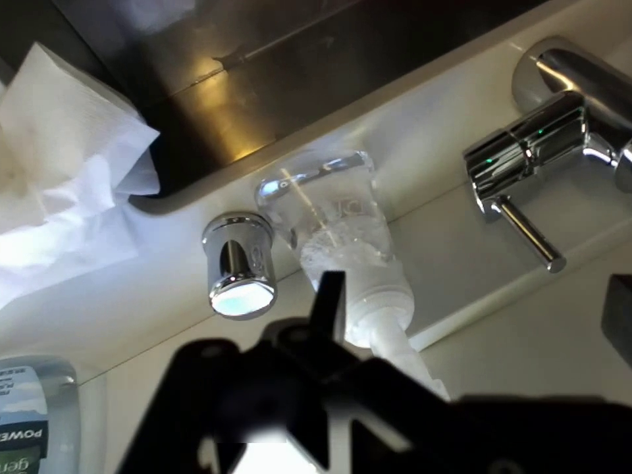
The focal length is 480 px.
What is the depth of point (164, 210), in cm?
30.9
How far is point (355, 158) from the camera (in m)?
0.318
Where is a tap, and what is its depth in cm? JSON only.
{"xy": [591, 112], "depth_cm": 28.1}
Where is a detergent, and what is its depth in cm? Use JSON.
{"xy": [18, 409], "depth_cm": 30.4}
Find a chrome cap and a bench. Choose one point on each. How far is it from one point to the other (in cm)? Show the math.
Chrome cap: at (239, 263), depth ~ 29.9 cm
Bench: at (432, 145), depth ~ 34.9 cm
Difference in the image plane ~ 14.9 cm
Depth difference = 34.9 - 29.9 = 5.0 cm
Straight-line distance = sqrt(difference in the image plane**2 + depth difference**2) = sqrt(14.9**2 + 5.0**2) = 15.7 cm
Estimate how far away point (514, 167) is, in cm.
28.2
